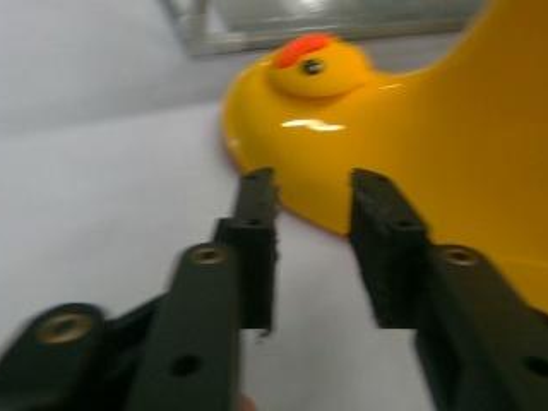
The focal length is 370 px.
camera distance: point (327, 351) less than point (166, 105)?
Yes.

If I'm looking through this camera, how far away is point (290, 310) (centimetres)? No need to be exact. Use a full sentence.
Seen from the camera, point (290, 310) lies at a depth of 15 cm.

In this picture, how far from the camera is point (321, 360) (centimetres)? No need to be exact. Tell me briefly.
Point (321, 360) appears at a camera distance of 14 cm.

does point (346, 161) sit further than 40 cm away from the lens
No.

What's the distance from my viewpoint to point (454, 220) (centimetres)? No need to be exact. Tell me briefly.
The photo places point (454, 220) at a depth of 17 cm.

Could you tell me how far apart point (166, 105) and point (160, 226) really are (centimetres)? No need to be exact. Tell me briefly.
Straight-line distance, point (166, 105) to point (160, 226): 7 cm.

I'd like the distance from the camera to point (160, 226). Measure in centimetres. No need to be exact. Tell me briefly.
The distance from the camera to point (160, 226) is 16 cm.

